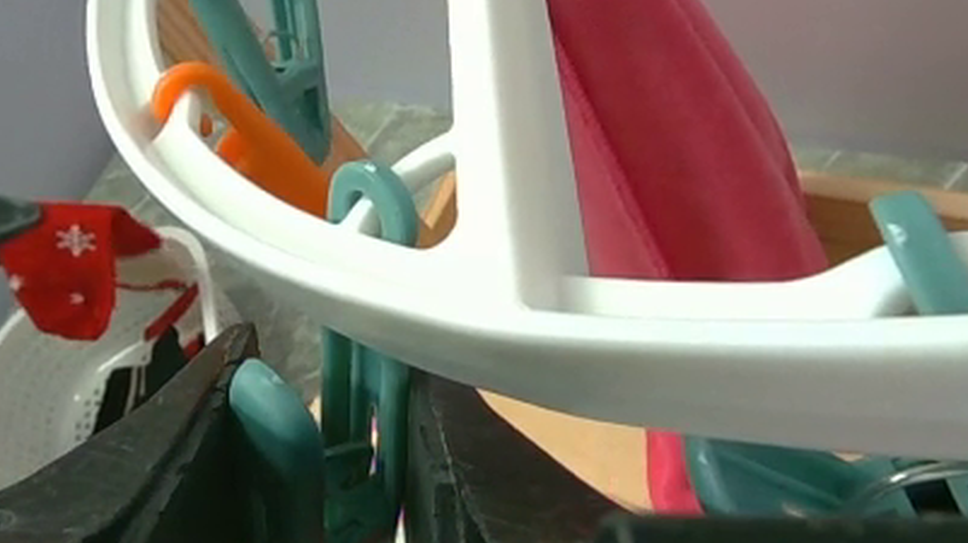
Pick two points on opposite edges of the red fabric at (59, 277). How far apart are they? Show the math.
True span: about 9.4 cm
Opposite edges: (32, 318), (107, 206)
Span in pixels = sqrt((107 - 32)^2 + (318 - 206)^2) = 135 px
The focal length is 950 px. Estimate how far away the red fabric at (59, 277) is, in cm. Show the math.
Distance from the camera = focal length * true span / span in pixels = 950 * 9.4 / 135 = 66.1 cm
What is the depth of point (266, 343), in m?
0.747
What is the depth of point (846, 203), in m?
0.517
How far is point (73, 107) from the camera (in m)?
1.043
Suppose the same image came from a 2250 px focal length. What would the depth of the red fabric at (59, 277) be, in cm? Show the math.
Distance from the camera = focal length * true span / span in pixels = 2250 * 9.4 / 135 = 156.7 cm
